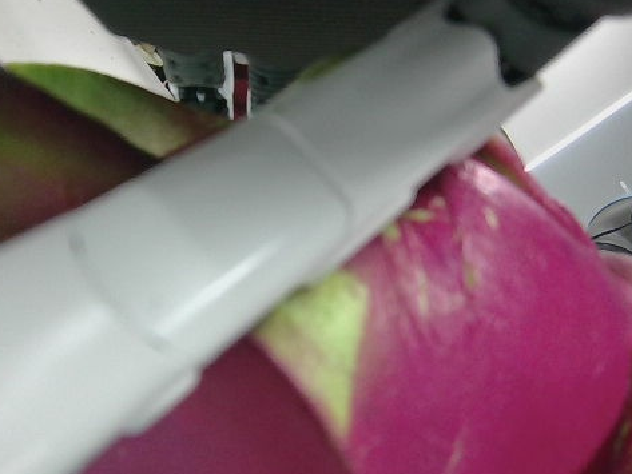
depth at the spot at <372, 263>: 3.3 inches
range the dragon fruit near <495, 374> to the spot at <254, 471>: 1.4 inches
camera depth of the spot at <473, 174>: 3.7 inches
